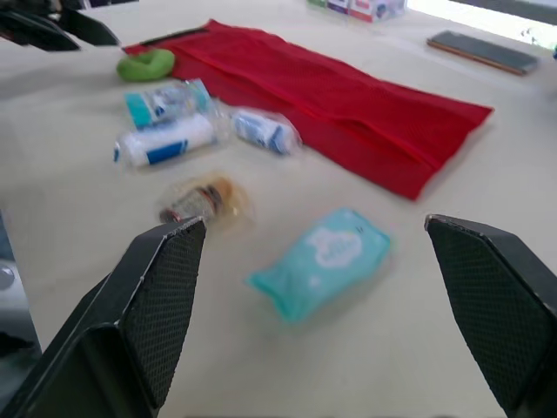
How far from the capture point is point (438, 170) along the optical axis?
0.30 metres

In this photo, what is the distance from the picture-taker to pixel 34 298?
212 mm

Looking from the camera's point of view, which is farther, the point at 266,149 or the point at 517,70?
the point at 517,70

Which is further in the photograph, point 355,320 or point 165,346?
point 355,320

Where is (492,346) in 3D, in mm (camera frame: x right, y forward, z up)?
(45, 71, -29)

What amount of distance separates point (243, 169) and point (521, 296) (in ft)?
0.87

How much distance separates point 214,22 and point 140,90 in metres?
0.26

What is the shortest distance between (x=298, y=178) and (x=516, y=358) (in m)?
0.24

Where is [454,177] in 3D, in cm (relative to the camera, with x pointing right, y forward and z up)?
(15.3, 29.7, 3.0)

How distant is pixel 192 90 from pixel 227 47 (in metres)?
0.14

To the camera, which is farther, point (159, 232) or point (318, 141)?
point (318, 141)

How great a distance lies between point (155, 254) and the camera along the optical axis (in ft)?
0.23

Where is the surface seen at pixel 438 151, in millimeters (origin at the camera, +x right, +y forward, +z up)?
(148, 318, 55)

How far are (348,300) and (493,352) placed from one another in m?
0.14

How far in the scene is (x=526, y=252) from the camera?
69 millimetres

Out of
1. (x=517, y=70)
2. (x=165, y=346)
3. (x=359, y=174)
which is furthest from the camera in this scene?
(x=517, y=70)

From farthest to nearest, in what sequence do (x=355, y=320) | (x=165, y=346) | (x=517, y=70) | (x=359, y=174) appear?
(x=517, y=70) → (x=359, y=174) → (x=355, y=320) → (x=165, y=346)

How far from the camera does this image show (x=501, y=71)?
1.512ft

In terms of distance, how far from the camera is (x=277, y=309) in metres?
0.20

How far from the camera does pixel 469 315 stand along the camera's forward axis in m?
0.08

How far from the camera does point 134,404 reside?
0.208 ft

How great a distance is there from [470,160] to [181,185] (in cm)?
26.2

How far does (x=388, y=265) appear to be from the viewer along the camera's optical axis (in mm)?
228
